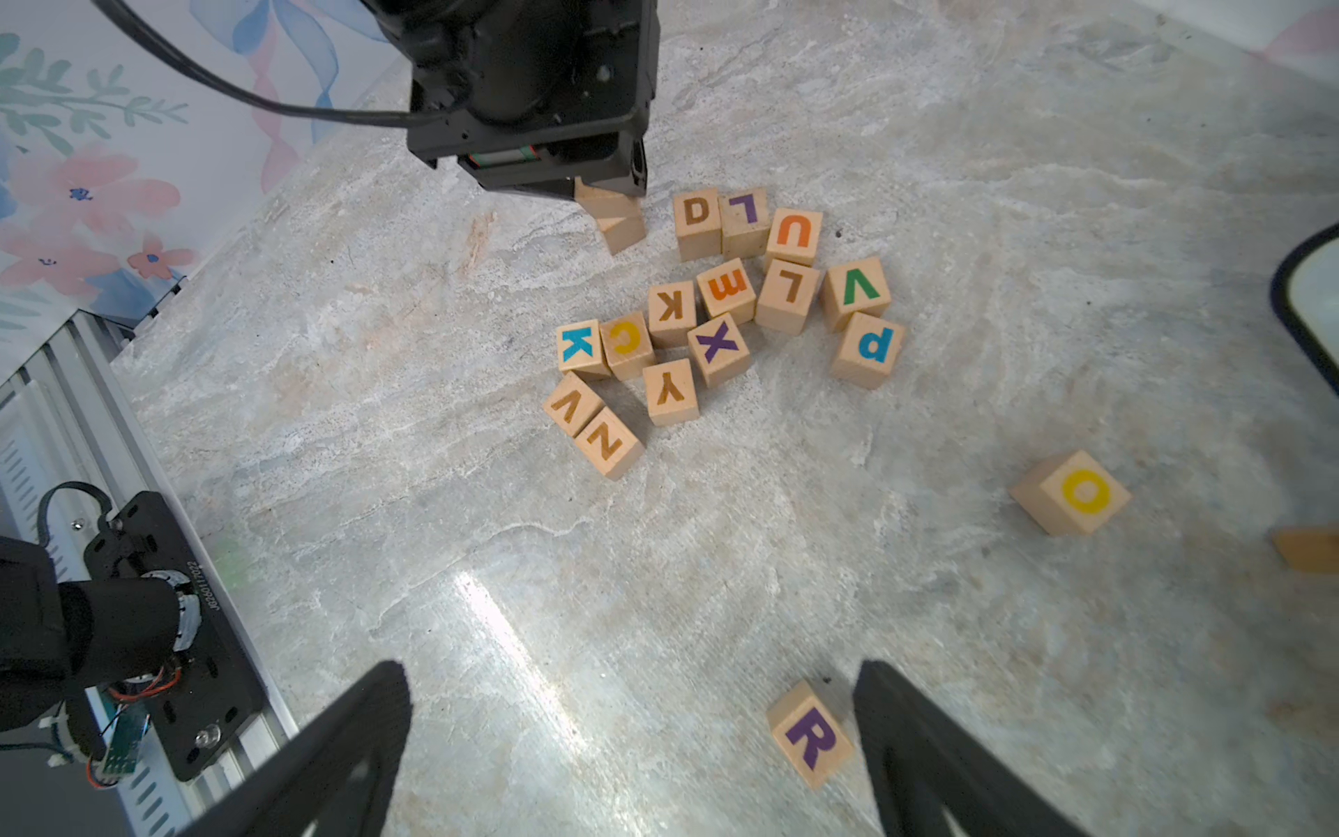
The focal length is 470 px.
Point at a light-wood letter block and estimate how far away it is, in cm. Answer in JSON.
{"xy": [792, 280], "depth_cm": 28.7}
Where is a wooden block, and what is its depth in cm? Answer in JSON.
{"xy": [1067, 492], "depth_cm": 23.7}
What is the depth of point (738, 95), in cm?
36.1
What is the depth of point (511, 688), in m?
0.29
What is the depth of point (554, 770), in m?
0.28
